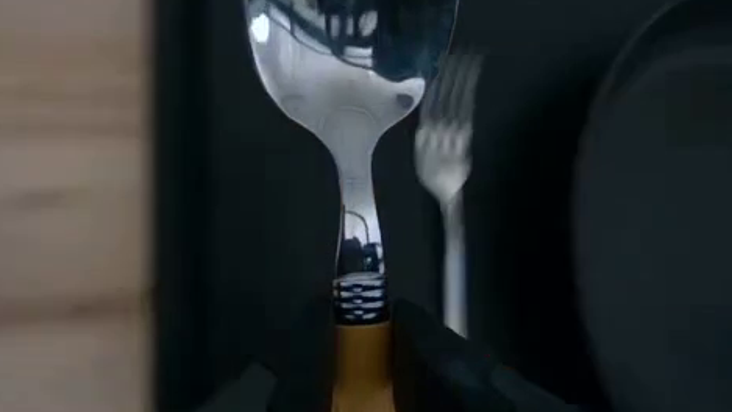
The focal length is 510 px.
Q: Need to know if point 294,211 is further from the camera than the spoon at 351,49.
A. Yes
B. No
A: A. Yes
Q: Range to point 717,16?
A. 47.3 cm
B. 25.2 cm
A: B. 25.2 cm
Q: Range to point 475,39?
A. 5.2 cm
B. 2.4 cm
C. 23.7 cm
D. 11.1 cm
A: C. 23.7 cm
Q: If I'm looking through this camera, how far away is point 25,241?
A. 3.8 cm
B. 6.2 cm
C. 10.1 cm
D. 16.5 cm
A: D. 16.5 cm
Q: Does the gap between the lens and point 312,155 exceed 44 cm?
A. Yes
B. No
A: B. No
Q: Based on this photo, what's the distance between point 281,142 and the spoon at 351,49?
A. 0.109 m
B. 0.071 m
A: A. 0.109 m
